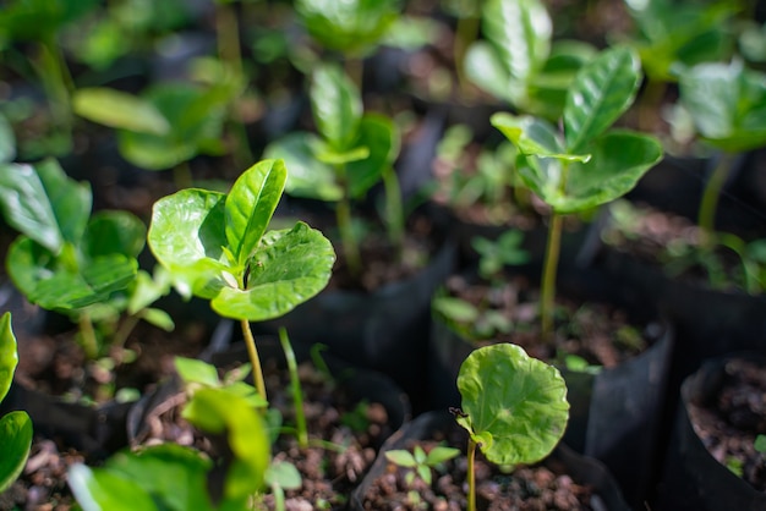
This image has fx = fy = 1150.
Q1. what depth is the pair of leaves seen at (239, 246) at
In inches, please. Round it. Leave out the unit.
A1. 17

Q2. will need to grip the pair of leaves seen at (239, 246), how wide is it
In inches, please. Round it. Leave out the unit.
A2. 3

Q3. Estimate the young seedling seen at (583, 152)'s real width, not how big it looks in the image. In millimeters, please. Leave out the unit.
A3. 68

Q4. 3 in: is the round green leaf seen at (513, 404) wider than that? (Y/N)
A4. N

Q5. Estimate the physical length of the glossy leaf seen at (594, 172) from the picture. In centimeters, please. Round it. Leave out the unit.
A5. 6

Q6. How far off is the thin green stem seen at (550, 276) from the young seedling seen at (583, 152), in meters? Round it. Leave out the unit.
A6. 0.08

